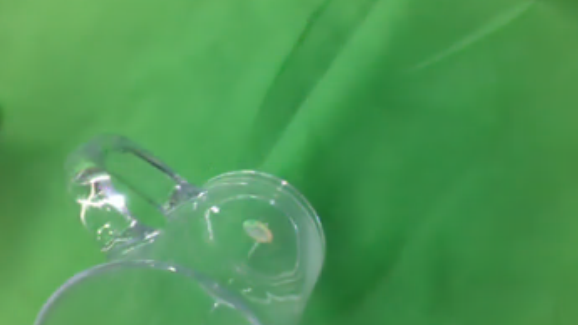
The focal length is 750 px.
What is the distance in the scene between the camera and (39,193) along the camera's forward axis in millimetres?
425

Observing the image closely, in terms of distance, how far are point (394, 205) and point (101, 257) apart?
16.4 centimetres

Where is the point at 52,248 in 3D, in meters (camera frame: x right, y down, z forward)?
(-0.133, 0.049, 0.429)

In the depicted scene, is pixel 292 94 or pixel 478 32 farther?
pixel 292 94

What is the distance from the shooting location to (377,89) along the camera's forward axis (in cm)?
37.1

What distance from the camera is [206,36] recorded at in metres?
0.386

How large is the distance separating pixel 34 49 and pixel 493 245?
261mm

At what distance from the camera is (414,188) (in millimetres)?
376

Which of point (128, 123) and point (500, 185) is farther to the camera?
point (128, 123)

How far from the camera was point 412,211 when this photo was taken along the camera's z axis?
37.8 cm

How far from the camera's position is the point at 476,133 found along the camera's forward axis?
0.363m

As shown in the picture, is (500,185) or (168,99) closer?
(500,185)

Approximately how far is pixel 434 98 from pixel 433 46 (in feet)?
0.082

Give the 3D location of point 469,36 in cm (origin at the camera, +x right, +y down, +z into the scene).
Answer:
(8.5, -6.0, 35.6)

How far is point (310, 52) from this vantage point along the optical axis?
37.5cm

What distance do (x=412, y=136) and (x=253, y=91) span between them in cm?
8.4

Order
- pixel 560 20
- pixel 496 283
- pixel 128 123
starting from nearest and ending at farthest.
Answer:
pixel 560 20, pixel 496 283, pixel 128 123

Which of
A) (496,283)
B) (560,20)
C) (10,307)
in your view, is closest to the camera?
(560,20)

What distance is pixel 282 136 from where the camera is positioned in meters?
0.387

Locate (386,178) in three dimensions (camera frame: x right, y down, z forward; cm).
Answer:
(4.9, 0.8, 37.8)

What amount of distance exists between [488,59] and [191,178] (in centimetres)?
16.3

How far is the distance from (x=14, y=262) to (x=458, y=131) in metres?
0.260

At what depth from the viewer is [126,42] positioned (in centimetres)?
39.7
